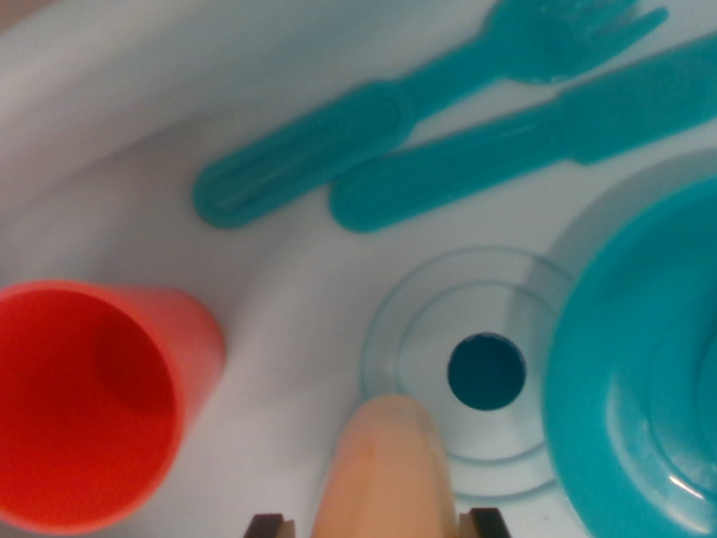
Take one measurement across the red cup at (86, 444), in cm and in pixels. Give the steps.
Physical size ≈ 3.9 cm
Edges: (86, 284), (86, 532)
Size in the image = 532 − 284 = 248 px
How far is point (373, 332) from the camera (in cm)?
18.4
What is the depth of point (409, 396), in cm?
18.6
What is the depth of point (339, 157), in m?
0.179
